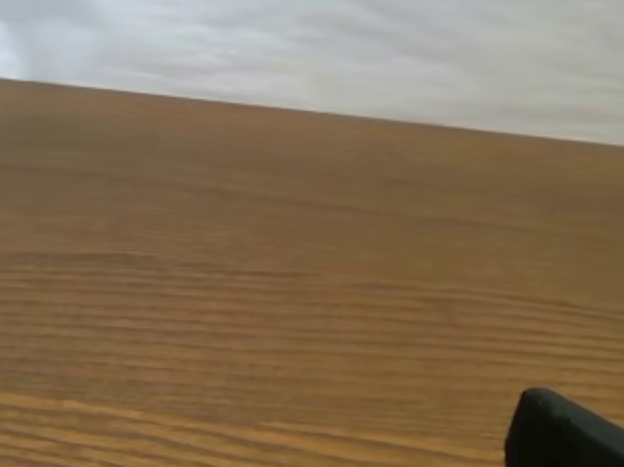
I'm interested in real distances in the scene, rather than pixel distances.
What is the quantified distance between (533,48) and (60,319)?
489mm

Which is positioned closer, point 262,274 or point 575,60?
point 262,274

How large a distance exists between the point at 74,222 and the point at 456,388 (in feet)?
0.838

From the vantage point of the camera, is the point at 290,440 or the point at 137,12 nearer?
the point at 290,440

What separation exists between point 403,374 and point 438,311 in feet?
0.220

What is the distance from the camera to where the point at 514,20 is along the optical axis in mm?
611

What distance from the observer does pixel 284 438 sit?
31.0cm

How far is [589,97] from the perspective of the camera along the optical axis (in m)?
0.663

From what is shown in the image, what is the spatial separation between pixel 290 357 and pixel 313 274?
81mm

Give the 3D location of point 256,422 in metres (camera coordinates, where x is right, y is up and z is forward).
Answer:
(-0.028, -0.091, 0.314)

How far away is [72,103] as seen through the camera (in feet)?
1.849

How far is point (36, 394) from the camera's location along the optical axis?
29.6 cm

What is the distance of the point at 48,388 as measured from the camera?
0.300 meters

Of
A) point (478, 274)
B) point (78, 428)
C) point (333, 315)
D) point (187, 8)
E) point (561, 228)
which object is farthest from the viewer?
point (187, 8)

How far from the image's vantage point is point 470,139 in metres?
0.649

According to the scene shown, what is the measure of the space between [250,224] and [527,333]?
18.6cm

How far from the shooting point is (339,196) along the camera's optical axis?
514 mm

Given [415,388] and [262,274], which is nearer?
[415,388]

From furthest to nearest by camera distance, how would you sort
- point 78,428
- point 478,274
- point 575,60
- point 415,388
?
1. point 575,60
2. point 478,274
3. point 415,388
4. point 78,428

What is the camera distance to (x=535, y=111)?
66.6 centimetres

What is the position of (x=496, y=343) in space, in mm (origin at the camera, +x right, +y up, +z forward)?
(103, -63, 403)

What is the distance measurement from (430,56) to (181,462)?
1.509 ft

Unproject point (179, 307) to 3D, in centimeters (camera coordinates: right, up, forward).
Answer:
(-7.7, -4.3, 37.0)
